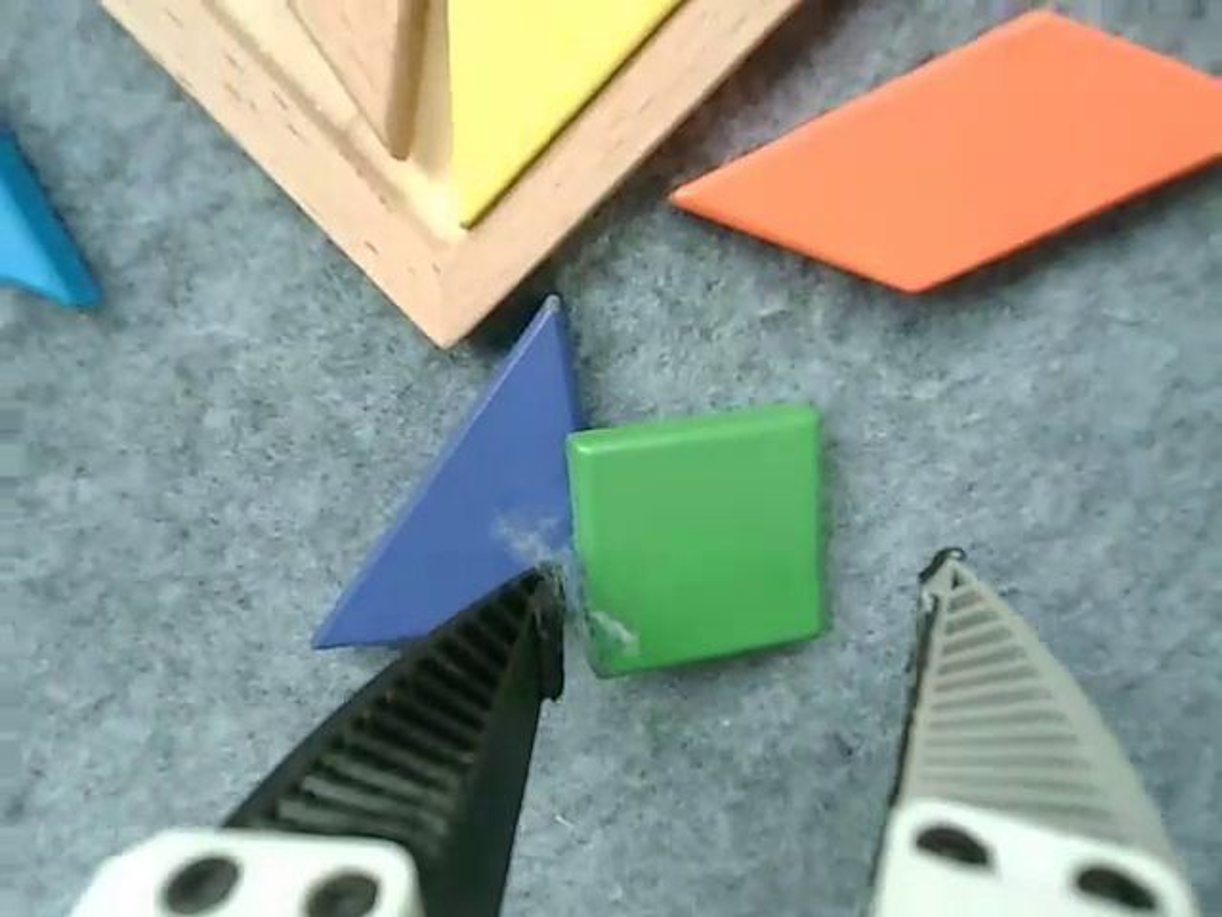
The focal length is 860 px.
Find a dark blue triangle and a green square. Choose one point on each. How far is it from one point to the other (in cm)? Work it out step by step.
Dark blue triangle: pixel (478, 507), depth ≈ 12.7 cm
Green square: pixel (697, 535), depth ≈ 12.1 cm
Gap in the image plane ≈ 3.2 cm
Depth gap = 12.7 − 12.1 = 0.6 cm
Total distance = √(gap in the image plane² + depth gap²) = √(3.2² + 0.6²) = 3.3 cm
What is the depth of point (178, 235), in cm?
12.8
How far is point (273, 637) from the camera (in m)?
0.146
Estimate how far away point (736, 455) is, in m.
0.119
